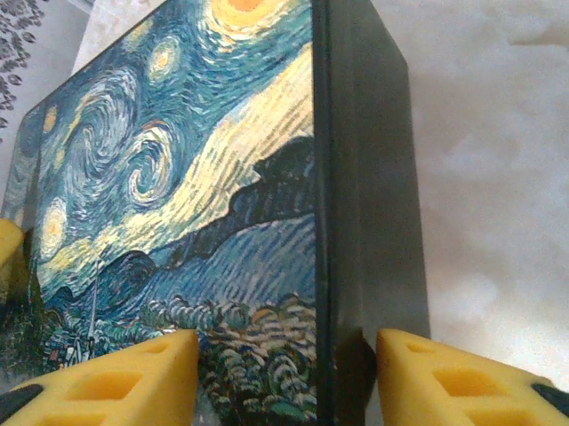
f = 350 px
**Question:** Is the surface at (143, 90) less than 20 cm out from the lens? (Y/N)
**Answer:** Y

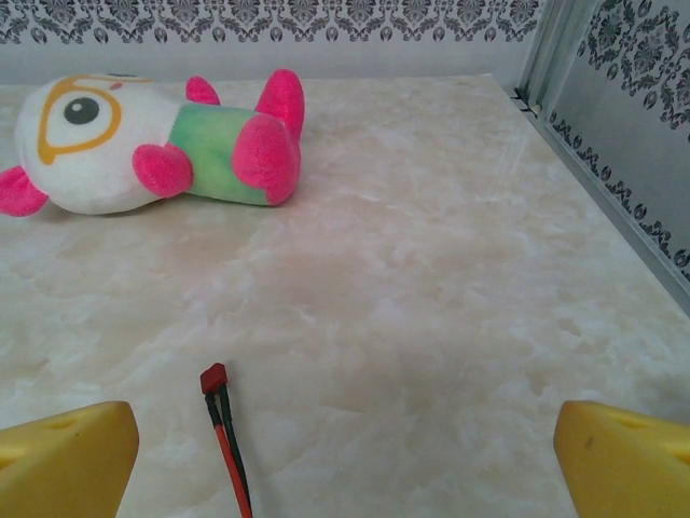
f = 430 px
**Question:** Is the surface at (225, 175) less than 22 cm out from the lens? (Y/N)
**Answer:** N

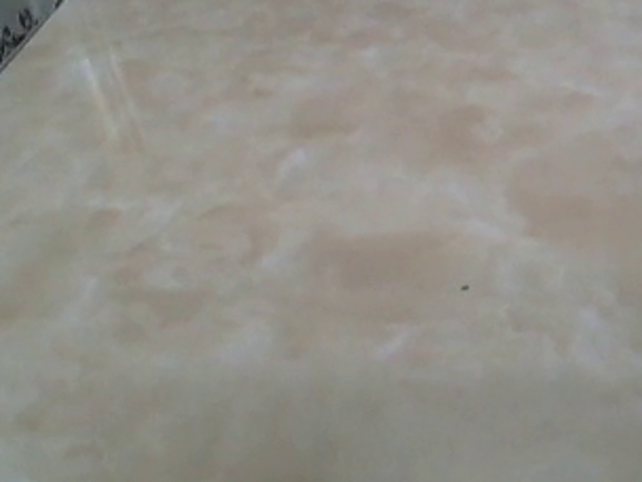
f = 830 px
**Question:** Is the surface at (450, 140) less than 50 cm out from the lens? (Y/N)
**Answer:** Y

